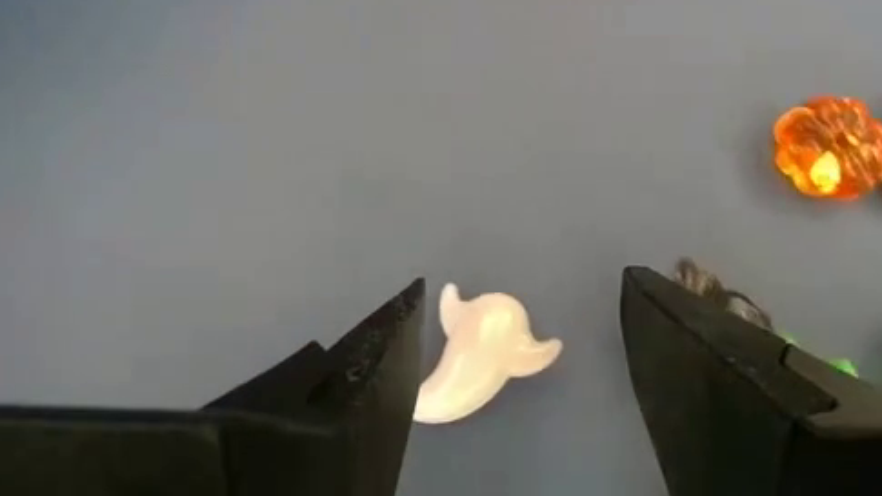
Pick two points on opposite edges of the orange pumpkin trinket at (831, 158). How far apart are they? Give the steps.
Real size ≈ 2.3 cm
Edges: (831, 97), (831, 197)
Apparent size = 197 - 97 = 100 px
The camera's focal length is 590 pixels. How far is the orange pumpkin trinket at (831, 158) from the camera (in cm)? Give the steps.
Distance from the camera = focal length · real size / apparent size = 590 · 2.3 / 100 = 13.6 cm
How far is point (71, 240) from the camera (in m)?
0.126
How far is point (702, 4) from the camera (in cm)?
14.9
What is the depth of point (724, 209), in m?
0.134
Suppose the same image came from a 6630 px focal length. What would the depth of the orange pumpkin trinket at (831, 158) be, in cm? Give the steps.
Distance from the camera = focal length · real size / apparent size = 6630 · 2.3 / 100 = 152.5 cm
